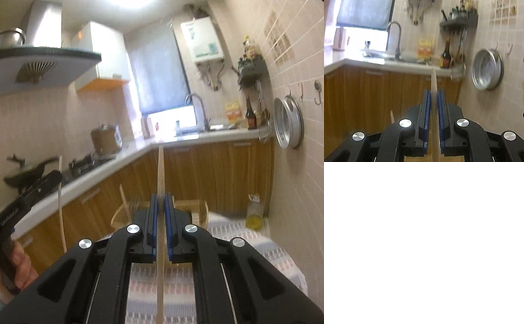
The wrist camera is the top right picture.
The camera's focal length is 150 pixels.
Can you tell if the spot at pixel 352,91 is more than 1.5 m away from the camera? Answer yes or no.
No
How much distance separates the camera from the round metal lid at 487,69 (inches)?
About 37.3 in from the camera.
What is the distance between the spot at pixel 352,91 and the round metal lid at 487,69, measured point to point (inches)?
It's about 42.6 in.
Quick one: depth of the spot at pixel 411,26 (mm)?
Close to 1669 mm.
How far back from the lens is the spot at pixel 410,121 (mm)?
I'd say 87 mm.
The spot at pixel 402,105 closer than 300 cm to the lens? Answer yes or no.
Yes
